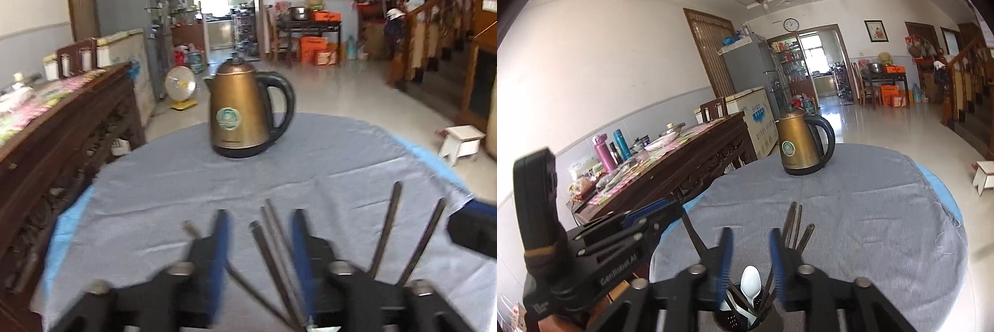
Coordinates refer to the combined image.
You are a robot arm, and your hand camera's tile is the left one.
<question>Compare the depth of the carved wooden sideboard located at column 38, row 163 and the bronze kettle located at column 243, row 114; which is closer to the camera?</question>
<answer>The carved wooden sideboard is the nearer one.</answer>
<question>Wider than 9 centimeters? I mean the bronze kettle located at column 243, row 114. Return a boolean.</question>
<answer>True</answer>
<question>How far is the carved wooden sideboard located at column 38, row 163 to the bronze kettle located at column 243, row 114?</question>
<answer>That's roughly 45.6 centimeters.</answer>
